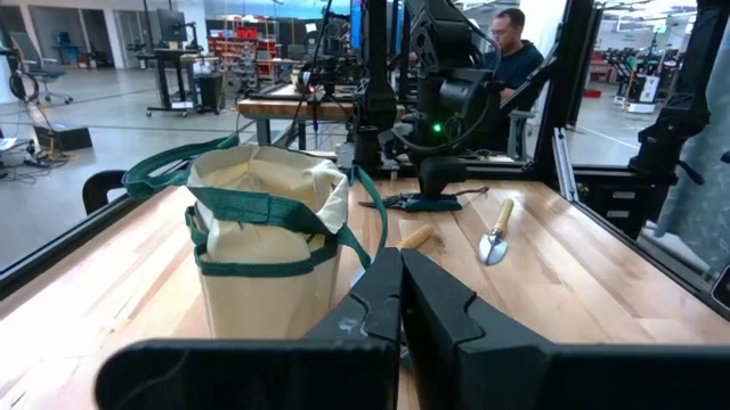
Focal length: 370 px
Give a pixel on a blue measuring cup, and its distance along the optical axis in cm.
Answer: No blue measuring cup in this image
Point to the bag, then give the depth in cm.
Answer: <268, 244>, 24.4 cm
